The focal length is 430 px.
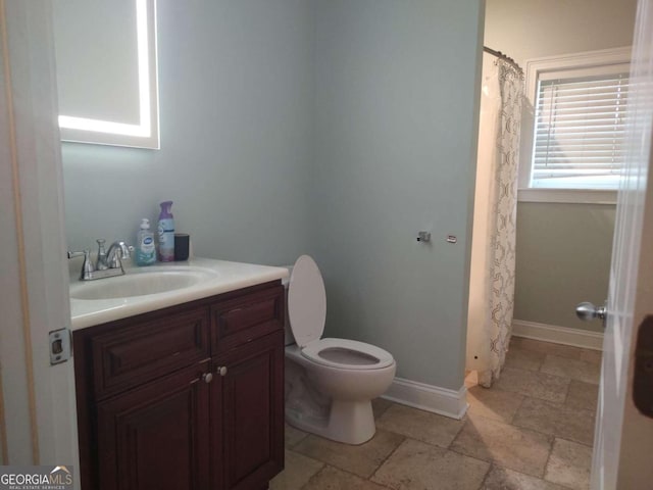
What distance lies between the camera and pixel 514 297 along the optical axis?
372 cm

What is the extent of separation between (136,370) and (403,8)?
222 cm

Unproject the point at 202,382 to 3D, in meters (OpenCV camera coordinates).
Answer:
(-0.40, 0.44, 1.38)

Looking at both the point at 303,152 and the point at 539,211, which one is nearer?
the point at 303,152

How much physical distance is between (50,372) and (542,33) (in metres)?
3.87

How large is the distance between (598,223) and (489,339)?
1448 mm

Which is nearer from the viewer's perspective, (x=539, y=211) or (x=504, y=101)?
(x=504, y=101)

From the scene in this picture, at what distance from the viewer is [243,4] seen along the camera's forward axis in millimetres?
2092

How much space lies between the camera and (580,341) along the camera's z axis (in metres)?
3.49

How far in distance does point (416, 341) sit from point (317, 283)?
69 cm

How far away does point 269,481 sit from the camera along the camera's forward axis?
181 centimetres

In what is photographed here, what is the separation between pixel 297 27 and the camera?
248 centimetres

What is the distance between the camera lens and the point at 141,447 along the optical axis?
1202 millimetres

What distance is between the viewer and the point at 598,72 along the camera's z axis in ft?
10.6

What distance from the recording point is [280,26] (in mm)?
2342

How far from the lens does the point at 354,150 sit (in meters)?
2.59

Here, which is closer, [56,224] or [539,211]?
[56,224]

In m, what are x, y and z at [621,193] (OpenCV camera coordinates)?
(0.61, -0.11, 0.89)

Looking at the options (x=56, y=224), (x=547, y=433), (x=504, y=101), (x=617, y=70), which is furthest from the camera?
(x=617, y=70)

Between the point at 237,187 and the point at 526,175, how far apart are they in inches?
100

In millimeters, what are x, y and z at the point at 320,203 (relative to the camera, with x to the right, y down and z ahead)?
(-36, -264, 2750)

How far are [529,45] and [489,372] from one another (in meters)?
2.54

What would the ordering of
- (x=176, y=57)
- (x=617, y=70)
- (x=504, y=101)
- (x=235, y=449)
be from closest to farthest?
(x=235, y=449) < (x=176, y=57) < (x=504, y=101) < (x=617, y=70)
